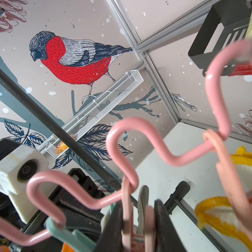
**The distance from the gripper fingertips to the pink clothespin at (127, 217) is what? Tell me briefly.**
The pink clothespin at (127, 217) is located 2.4 cm from the end effector's fingertips.

